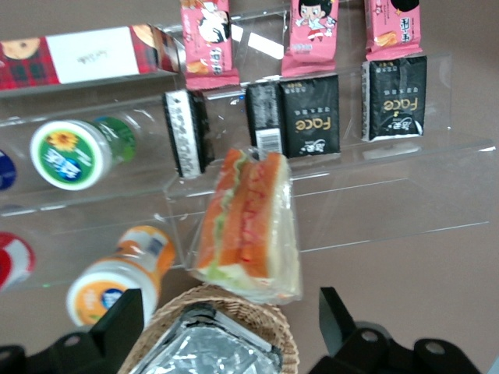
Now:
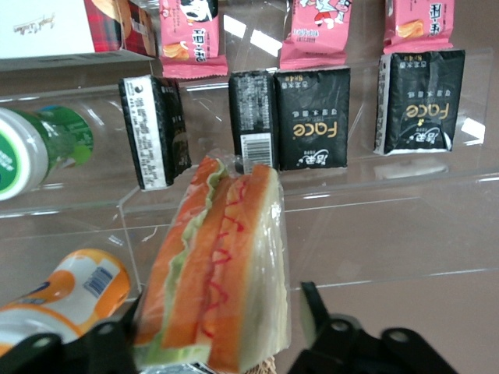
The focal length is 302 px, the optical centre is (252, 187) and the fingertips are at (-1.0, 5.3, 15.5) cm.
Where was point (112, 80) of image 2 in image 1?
[142, 93]
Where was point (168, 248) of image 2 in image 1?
[212, 212]
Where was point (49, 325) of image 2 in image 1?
[133, 270]
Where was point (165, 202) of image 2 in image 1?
[198, 187]
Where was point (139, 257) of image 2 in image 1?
[180, 231]
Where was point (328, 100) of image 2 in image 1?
[322, 101]
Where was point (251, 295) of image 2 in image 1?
[272, 237]
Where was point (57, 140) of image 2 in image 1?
[115, 143]
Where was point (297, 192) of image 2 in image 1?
[302, 173]
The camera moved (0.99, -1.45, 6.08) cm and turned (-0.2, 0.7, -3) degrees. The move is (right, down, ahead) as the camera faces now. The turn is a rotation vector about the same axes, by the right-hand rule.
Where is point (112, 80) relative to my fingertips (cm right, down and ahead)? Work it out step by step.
Same point in image 1: (142, 93)
Lens distortion: small
Corrected for the turn = (142, 93) rotated by (0.2, -0.7, 3) degrees = (143, 86)
Parallax in x = 143 - 112 = 31 px
Pixels from centre = 143 - 252 = -109 px
Depth = (focal length · move right - pixels from centre · move ahead) / parallax = (302 · 0.99 - (-109) · 6.08) / 31 = (298.98 - (-662.72)) / 31 = 961.7 / 31 = 31.0 cm
Right of the camera ≈ -14.6 cm
Down from the camera ≈ -11.1 cm
From the fingertips = (right, down, depth) - fingertips = (-14.6, -11.1, 31.0) - (-1.0, 5.3, 15.5) = (-13.6, -16.4, 15.5) cm
Is that point where the fingertips would close? no
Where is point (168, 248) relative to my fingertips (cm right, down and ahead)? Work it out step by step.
Same point in image 1: (212, 212)
Lens distortion: small
Corrected for the turn = (212, 212) rotated by (0.2, -0.7, 3) degrees = (207, 209)
Parallax in x = 207 - 168 = 39 px
Pixels from centre = 207 - 252 = -45 px
Depth = (focal length · move right - pixels from centre · move ahead) / parallax = (302 · 0.99 - (-45) · 6.08) / 39 = (298.98 - (-273.6)) / 39 = 572.58 / 39 = 14.7 cm
Right of the camera = (x - centre x) · depth / focal length = (168 - 252) · 14.7 / 302 = -4.1 cm
Down from the camera = (y - centre y) · depth / focal length = (248 - 187) · 14.7 / 302 = 3.0 cm
From the fingertips = (right, down, depth) - fingertips = (-4.1, 3.0, 14.7) - (-1.0, 5.3, 15.5) = (-3.1, -2.3, -0.8) cm
Is that point where the fingertips would close? no
